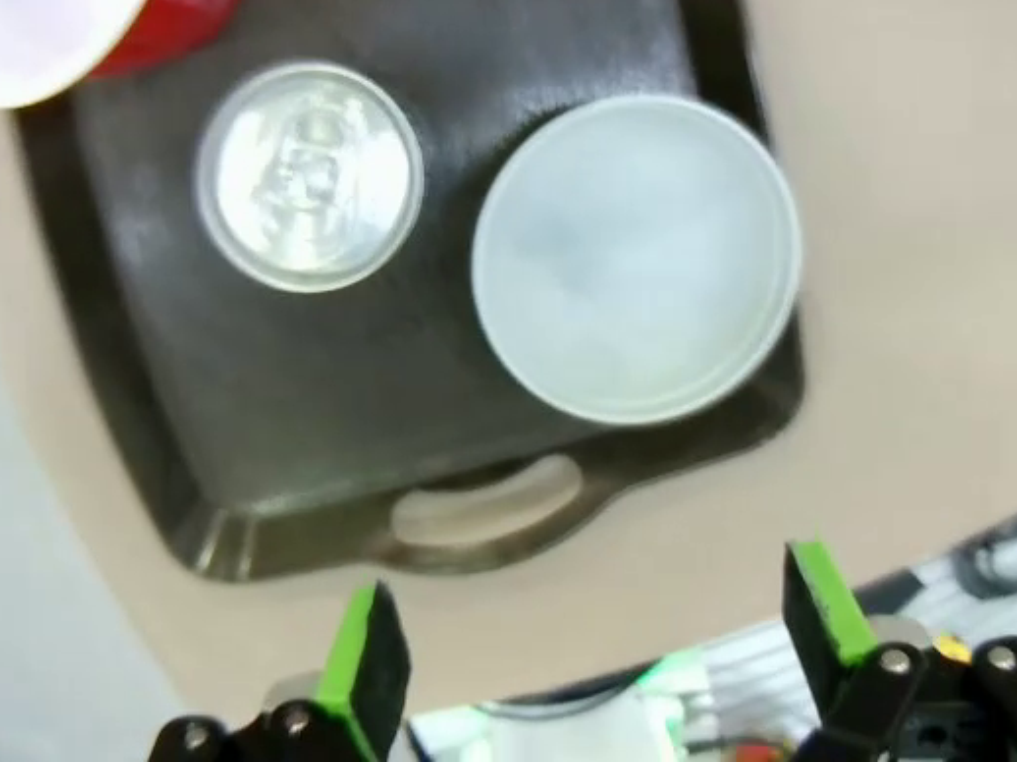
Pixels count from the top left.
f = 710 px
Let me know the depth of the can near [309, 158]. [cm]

Around 25.8 centimetres.

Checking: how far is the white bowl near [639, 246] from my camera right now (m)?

Around 0.281 metres.

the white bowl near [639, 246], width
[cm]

Around 12.5 centimetres.

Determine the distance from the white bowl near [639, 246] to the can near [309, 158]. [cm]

Around 13.3 centimetres.

